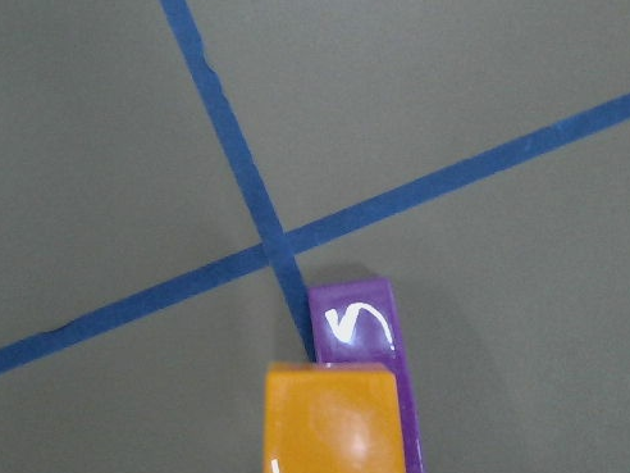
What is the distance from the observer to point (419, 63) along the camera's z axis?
24.4cm

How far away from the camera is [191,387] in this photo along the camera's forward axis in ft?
0.79

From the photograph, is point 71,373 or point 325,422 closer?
point 325,422

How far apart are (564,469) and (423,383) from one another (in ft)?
0.21

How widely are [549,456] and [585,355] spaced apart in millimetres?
43

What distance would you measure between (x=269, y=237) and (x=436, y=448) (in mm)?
108

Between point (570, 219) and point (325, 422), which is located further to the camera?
point (570, 219)

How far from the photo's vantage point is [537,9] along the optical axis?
245mm

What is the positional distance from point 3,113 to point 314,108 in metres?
0.13

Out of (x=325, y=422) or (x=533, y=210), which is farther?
(x=533, y=210)

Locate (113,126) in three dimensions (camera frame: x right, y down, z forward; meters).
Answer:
(-0.084, -0.046, 0.240)

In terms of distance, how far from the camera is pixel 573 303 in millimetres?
245

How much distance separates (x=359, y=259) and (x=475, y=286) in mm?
48

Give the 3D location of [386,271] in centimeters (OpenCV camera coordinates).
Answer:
(2.9, 1.4, 24.3)

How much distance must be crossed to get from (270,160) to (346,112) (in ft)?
0.12

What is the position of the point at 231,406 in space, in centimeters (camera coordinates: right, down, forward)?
(-3.4, 6.9, 24.1)

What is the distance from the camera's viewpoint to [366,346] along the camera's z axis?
0.21m

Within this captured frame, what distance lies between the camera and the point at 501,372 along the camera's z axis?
0.24 meters

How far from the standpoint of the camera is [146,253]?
0.789 feet

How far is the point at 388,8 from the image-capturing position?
0.24m

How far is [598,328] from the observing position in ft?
0.81
